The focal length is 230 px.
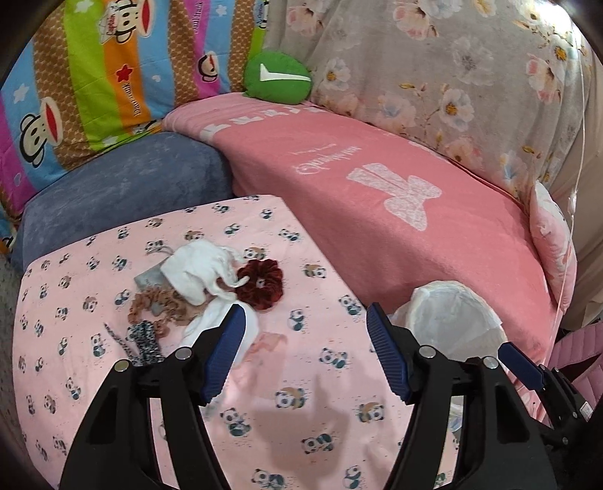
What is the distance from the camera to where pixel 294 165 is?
20.17 inches

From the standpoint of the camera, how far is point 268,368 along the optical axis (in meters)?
0.247

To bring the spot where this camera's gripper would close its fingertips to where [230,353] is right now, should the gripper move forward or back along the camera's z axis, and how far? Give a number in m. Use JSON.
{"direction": "back", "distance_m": 0.035}

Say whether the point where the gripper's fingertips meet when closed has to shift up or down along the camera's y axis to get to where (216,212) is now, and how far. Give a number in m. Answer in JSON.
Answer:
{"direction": "up", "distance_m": 0.101}

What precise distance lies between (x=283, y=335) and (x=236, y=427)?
0.437 ft

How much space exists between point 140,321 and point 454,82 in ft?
3.692

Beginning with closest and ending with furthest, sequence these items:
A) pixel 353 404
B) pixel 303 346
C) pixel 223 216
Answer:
pixel 353 404 → pixel 303 346 → pixel 223 216

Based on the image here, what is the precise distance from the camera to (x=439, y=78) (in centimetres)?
61.3

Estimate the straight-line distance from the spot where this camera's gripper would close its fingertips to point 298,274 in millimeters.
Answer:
224

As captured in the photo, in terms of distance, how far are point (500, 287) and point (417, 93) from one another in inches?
31.36

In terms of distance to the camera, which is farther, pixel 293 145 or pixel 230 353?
pixel 293 145

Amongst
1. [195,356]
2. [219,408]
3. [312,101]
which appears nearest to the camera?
[195,356]

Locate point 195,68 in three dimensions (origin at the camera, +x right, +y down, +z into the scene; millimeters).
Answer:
(-449, -720, 649)

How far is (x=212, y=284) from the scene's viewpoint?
263mm

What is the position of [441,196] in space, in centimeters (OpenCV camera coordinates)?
(37.3, -14.1, 55.4)

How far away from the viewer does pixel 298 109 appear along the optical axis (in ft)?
2.953

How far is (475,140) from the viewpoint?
2.211ft

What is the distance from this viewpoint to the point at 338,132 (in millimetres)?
757

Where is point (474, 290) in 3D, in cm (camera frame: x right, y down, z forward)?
(32.6, 8.5, 36.0)

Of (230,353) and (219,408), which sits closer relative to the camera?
(230,353)

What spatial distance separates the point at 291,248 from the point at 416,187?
38.9cm

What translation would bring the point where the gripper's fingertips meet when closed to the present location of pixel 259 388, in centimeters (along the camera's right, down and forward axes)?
(-5.4, 12.7, 9.7)

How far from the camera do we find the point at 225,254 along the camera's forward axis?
0.976 feet

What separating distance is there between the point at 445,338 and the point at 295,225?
1.357 ft

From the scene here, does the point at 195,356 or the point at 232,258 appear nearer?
the point at 195,356

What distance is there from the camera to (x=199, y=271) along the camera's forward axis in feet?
0.847

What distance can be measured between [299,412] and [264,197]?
0.407 metres
